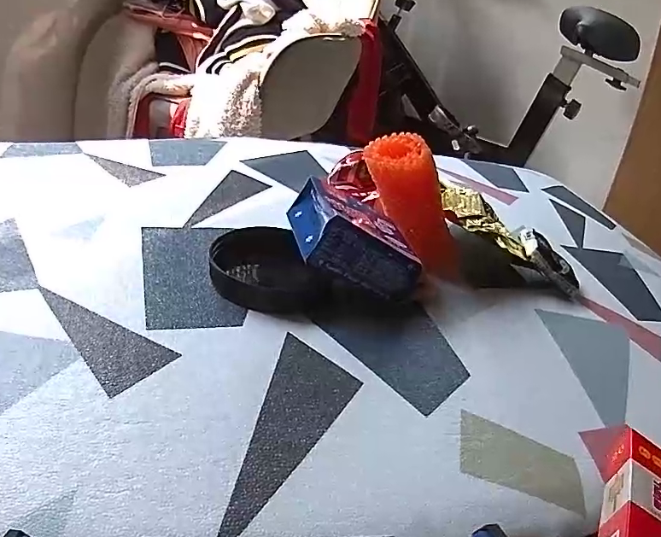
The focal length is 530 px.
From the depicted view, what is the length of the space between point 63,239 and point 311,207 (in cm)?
20.7

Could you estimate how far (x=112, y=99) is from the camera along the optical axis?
1081mm

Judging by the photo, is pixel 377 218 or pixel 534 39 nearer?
pixel 377 218

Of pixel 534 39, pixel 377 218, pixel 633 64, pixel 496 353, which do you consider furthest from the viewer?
pixel 534 39

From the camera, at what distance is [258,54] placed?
0.963 metres

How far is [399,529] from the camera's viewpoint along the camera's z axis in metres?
0.231

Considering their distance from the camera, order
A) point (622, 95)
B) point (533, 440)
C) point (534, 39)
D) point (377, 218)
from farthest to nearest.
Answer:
point (534, 39)
point (622, 95)
point (377, 218)
point (533, 440)

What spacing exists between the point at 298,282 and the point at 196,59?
89.8cm

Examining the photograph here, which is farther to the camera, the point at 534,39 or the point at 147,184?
the point at 534,39

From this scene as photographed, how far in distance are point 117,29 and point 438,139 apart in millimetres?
815

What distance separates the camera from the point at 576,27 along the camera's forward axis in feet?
3.367

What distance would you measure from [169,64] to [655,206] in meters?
1.040

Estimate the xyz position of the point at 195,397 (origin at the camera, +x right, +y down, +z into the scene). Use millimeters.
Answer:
(-75, 71, 279)

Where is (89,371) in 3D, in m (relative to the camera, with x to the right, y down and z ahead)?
(-0.140, 0.057, 0.280)

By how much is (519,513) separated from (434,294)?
8.03 inches

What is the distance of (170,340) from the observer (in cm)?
31.7

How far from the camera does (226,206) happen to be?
0.498 metres

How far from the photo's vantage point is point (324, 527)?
0.736 feet

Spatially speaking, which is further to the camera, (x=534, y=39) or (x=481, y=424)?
(x=534, y=39)

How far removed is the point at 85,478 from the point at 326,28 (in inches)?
41.78

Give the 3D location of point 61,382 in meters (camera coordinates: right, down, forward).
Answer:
(-0.154, 0.061, 0.268)

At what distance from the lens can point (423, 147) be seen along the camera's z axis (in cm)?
39.1

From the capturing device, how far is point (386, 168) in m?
0.388
